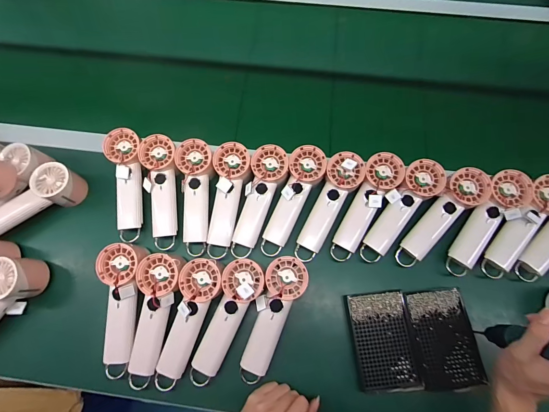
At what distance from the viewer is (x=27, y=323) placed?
0.498 meters

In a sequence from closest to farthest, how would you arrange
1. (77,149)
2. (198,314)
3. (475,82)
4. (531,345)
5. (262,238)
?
(531,345) < (198,314) < (262,238) < (77,149) < (475,82)

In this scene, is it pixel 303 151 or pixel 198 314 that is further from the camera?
pixel 303 151

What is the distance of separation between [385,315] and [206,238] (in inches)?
12.26

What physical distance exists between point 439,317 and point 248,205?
0.349m

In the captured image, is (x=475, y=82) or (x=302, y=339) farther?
(x=475, y=82)

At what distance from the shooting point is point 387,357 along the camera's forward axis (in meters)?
0.448

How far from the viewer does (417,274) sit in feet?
1.598

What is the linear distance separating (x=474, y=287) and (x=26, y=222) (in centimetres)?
77.7

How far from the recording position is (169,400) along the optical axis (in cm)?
43.3

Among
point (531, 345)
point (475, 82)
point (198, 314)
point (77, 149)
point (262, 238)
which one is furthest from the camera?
point (475, 82)

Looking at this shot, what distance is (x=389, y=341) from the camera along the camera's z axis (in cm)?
45.5

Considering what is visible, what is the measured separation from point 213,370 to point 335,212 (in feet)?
1.006

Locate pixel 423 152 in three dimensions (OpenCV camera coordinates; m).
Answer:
(0.302, -0.109, 0.606)

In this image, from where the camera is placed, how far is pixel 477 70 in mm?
819

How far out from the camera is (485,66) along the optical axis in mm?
807

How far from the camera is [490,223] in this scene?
48.9 cm

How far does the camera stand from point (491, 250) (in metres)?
0.492

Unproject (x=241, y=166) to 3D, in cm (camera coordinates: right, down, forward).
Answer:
(-5.7, -6.7, 51.1)

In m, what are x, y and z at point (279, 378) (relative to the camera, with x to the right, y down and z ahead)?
(0.007, 0.255, 0.443)

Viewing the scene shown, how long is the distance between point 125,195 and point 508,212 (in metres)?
0.643

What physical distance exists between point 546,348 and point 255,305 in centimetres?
35.2

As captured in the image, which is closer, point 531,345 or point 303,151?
point 531,345
